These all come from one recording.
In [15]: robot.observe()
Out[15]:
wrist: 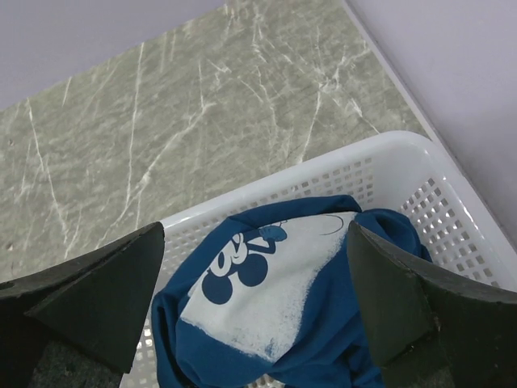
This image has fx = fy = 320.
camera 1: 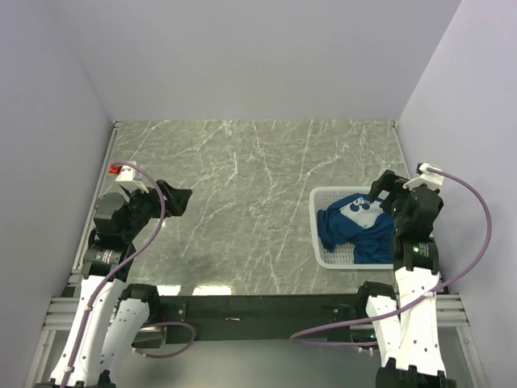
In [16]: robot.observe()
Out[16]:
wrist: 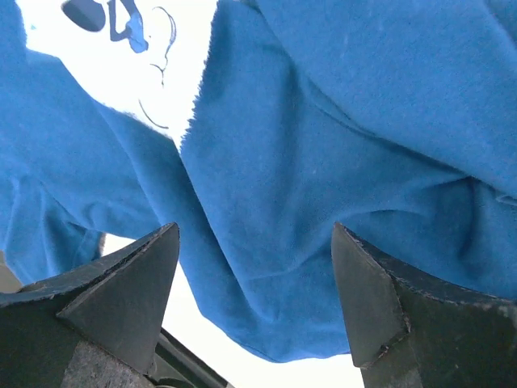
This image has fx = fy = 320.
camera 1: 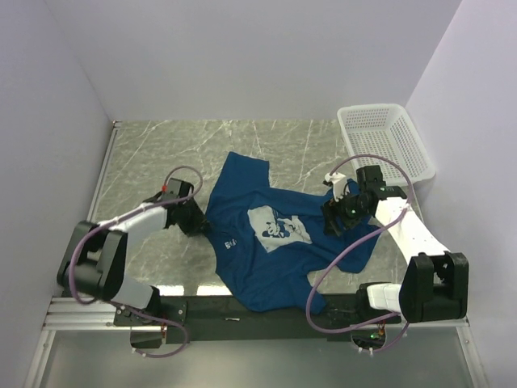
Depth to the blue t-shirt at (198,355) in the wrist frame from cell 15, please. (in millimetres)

The blue t-shirt at (198,355) in the wrist frame from cell 15 appears at a camera distance of 259 mm.

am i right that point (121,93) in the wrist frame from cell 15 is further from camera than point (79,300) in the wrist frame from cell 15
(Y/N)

Y

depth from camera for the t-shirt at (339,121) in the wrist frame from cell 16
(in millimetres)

Along the camera's viewing axis, the t-shirt at (339,121) in the wrist frame from cell 16 is 184 mm out.

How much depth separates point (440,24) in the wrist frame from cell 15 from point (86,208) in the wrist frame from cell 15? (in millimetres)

Relative to point (440,24) in the wrist frame from cell 15, point (86,208) in the wrist frame from cell 15 is further back by 132 mm.

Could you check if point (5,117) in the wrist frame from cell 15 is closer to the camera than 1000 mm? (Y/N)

Y

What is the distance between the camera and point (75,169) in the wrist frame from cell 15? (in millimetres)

Point (75,169) in the wrist frame from cell 15 lies at roughly 494 mm from the camera.

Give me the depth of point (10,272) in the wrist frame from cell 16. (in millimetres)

Along the camera's viewing axis, point (10,272) in the wrist frame from cell 16 is 302 mm out.

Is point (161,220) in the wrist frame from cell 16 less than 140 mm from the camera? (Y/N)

N

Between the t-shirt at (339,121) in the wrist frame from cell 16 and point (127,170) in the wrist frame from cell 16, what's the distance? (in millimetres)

The Euclidean distance from the t-shirt at (339,121) in the wrist frame from cell 16 to point (127,170) in the wrist frame from cell 16 measures 155 mm.

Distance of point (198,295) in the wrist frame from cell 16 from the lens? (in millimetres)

Along the camera's viewing axis, point (198,295) in the wrist frame from cell 16 is 237 mm out.

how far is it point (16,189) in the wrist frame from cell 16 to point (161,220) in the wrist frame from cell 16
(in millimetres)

Taking depth into account, point (16,189) in the wrist frame from cell 16 and point (161,220) in the wrist frame from cell 16 are 144 mm apart.

